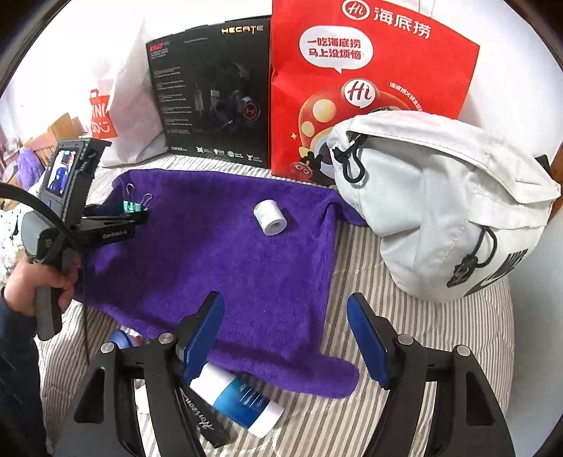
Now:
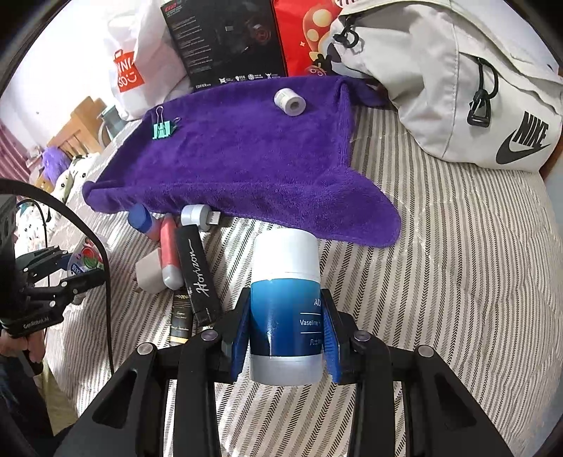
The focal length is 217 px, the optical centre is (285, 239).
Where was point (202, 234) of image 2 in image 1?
hidden
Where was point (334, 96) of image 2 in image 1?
[318, 218]
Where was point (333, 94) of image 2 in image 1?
[317, 213]
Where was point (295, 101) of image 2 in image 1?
[277, 222]
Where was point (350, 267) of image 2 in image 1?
[314, 410]
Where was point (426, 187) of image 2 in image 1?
hidden
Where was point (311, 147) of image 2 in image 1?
[288, 288]
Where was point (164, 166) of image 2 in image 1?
[136, 269]
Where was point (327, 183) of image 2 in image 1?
[302, 366]
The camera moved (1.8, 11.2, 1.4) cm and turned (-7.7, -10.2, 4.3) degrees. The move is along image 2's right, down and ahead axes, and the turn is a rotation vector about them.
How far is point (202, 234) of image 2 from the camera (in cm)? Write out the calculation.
Match in image 1: hidden, so can't triangulate
Estimated depth ≈ 18.2 cm
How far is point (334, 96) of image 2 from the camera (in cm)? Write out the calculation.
Match in image 1: (318, 218)
Lens distortion: too large to triangulate
Estimated depth ≈ 22.0 cm
